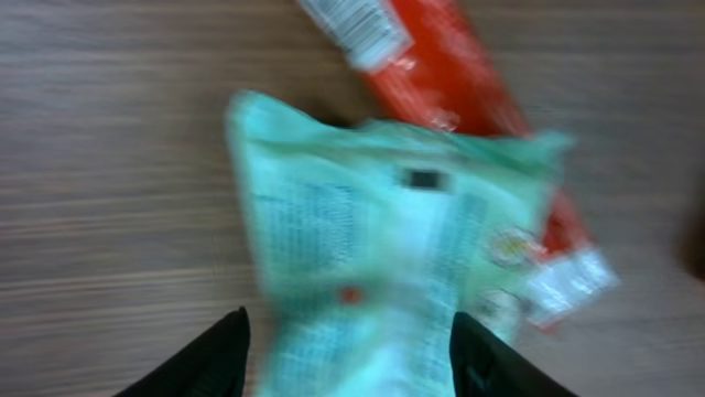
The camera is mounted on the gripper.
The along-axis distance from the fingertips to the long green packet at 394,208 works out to 0.019 metres.
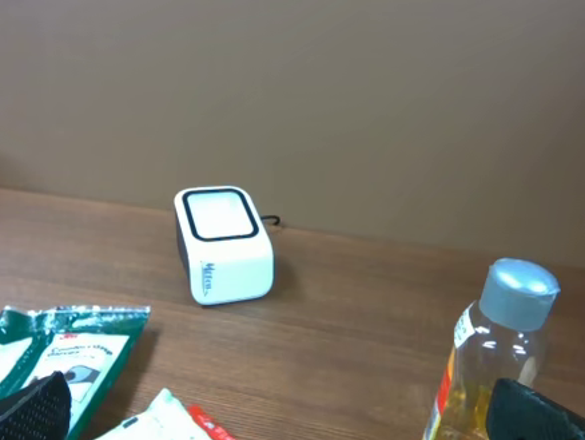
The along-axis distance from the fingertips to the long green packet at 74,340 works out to 0.209 metres.
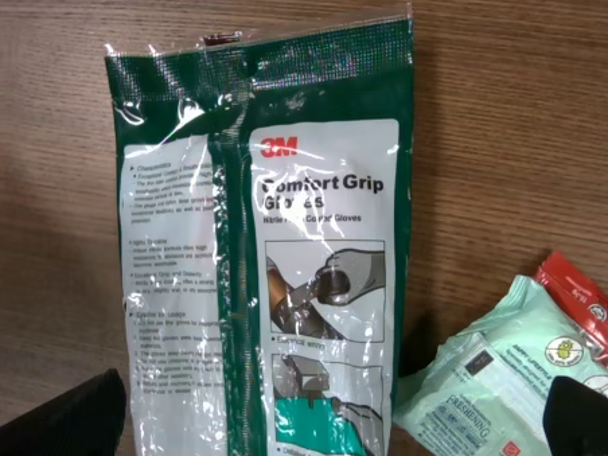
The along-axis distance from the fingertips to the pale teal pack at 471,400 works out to 0.055 metres.
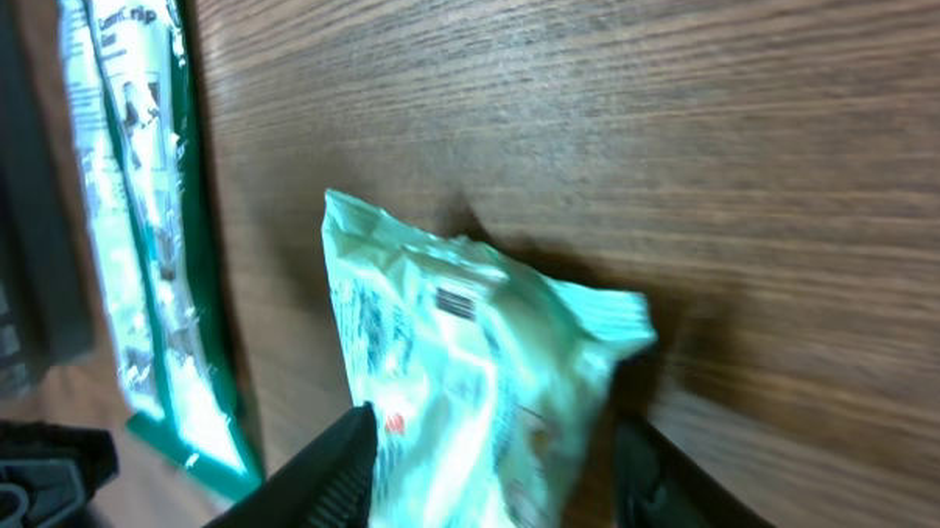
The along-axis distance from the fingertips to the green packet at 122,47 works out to 0.153 metres.
